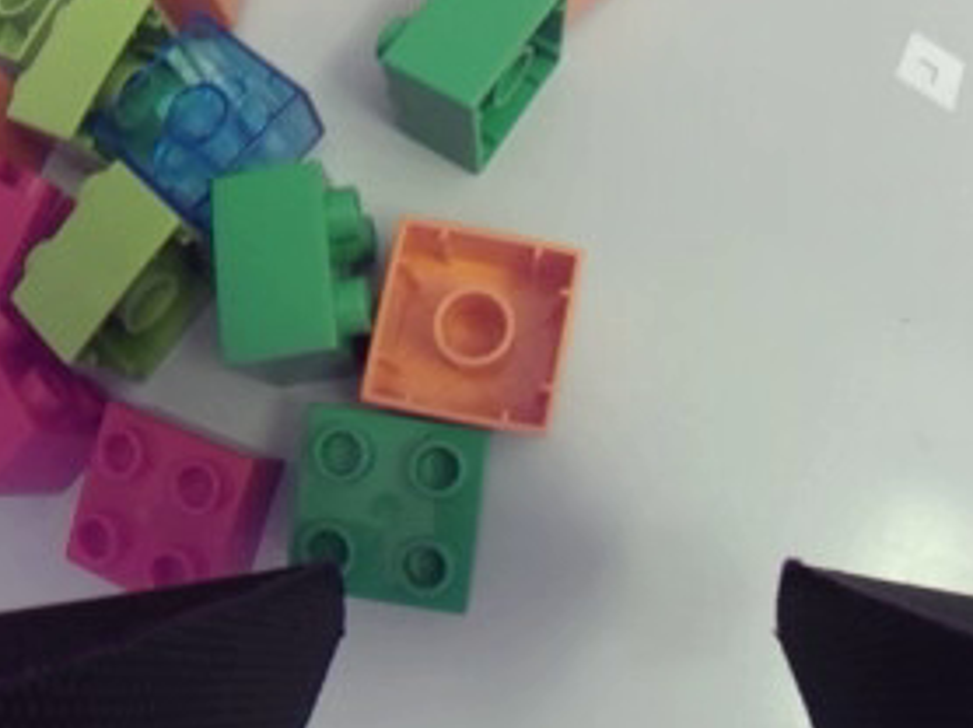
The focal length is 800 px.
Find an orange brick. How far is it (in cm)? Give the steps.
Position in the image: (474, 313)
Endpoints: (378, 308), (566, 345)
Size in the image = √((566 - 378)² + (345 - 308)²) = 192 px
True size ≈ 3.2 cm
Depth = focal length × true size / size in the image = 800 × 3.2 / 192 = 13.3 cm
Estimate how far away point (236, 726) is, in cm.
7.3
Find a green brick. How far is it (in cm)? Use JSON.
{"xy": [474, 50], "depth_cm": 12.4}
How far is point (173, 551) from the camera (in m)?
0.121
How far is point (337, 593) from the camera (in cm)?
10.3
